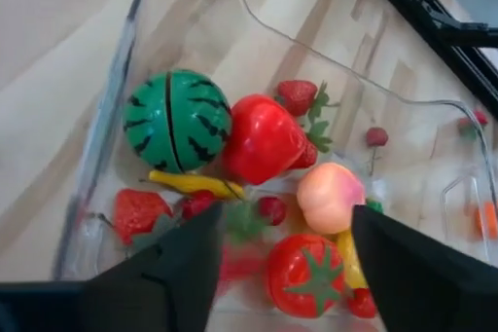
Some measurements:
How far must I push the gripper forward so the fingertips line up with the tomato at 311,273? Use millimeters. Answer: ~61 mm
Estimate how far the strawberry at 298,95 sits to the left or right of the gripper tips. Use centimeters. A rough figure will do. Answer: right: 2 cm
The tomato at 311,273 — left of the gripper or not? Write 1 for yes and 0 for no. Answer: 0
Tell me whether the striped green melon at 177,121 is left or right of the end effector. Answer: left
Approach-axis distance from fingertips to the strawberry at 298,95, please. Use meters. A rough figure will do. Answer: ~0.17 m
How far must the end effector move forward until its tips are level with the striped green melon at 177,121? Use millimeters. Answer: ~66 mm
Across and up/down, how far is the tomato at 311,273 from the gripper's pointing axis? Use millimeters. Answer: right: 21 mm, down: 73 mm
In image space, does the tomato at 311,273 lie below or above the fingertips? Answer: below
